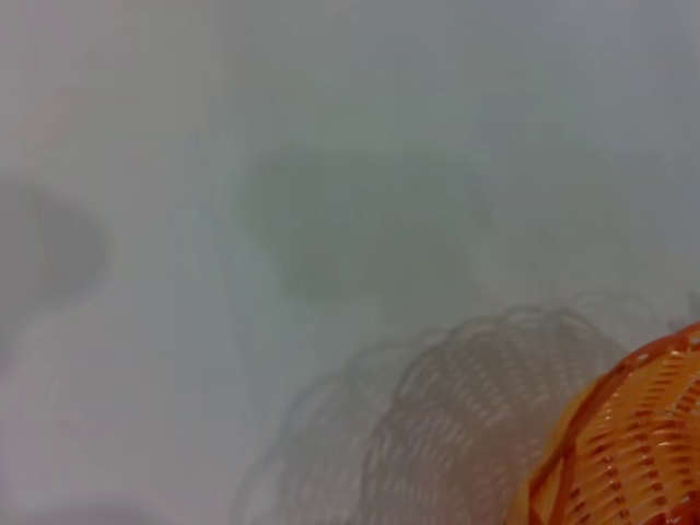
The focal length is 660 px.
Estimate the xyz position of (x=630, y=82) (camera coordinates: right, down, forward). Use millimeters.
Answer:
(170, -108, 398)

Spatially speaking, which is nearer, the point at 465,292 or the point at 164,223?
the point at 164,223

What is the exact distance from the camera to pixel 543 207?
31.5 centimetres

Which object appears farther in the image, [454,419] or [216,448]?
[454,419]

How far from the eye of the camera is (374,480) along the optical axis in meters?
0.221

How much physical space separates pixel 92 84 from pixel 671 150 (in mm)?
341

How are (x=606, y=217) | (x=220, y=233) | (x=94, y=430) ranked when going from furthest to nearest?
(x=606, y=217) → (x=220, y=233) → (x=94, y=430)

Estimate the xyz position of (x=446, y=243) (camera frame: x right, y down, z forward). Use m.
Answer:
(0.042, -0.009, 0.271)

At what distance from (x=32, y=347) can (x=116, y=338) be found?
0.021 m

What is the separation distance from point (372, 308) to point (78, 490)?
0.112 metres

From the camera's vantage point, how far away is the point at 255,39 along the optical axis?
0.239m

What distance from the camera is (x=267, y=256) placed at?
0.220 metres

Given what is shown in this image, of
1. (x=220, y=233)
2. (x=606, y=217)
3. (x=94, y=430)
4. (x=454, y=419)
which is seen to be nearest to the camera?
(x=94, y=430)

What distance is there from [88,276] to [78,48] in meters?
0.069

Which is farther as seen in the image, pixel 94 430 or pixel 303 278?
pixel 303 278

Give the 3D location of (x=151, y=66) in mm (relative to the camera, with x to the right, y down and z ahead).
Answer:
(-60, -63, 212)

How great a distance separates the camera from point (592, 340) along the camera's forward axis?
31.0 cm

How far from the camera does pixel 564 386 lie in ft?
0.951

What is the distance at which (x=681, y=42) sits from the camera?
17.91 inches

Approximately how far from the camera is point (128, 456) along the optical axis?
0.179 meters

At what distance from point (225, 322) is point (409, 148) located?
11.3 cm

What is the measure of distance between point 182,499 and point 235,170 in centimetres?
10.3

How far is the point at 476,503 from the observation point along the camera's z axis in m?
0.243
